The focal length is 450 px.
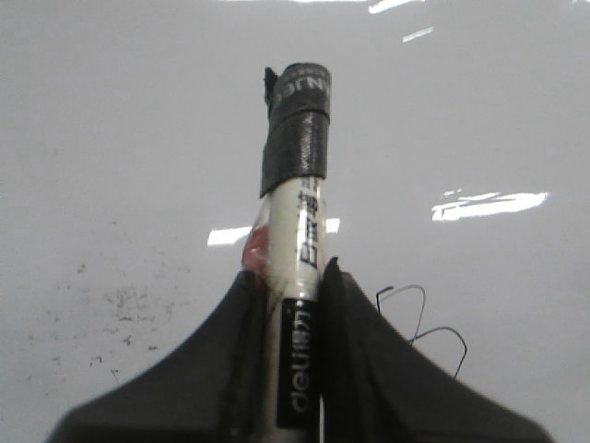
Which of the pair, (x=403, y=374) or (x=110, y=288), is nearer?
(x=403, y=374)

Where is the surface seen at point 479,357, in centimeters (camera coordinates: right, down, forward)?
(17.3, 14.7, 42.7)

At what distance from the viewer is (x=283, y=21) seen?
41.1cm

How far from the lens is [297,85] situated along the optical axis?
142mm

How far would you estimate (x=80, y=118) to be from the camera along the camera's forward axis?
0.361 m

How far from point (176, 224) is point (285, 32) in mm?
197

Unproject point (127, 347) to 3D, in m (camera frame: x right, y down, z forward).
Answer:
(-0.129, 0.112, 0.350)

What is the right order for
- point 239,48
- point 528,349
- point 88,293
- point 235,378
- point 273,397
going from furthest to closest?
point 528,349, point 239,48, point 88,293, point 273,397, point 235,378

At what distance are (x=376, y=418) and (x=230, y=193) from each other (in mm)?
331

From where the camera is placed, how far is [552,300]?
17.93 inches

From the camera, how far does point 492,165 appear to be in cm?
45.9

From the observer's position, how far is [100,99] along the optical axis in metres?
0.366

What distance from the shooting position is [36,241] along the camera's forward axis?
34.4 cm

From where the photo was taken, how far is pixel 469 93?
0.458 metres

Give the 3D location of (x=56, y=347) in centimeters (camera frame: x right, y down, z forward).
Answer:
(-17.7, 10.8, 33.8)

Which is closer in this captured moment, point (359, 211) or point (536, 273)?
point (359, 211)

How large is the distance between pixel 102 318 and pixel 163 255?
0.064 metres

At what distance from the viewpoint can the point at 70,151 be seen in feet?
1.172

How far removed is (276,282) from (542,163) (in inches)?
17.66

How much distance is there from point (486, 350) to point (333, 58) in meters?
0.309

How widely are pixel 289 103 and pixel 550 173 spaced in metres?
0.428

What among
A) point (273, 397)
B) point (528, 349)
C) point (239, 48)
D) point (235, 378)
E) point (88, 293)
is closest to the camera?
point (235, 378)

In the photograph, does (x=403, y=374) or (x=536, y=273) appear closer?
(x=403, y=374)
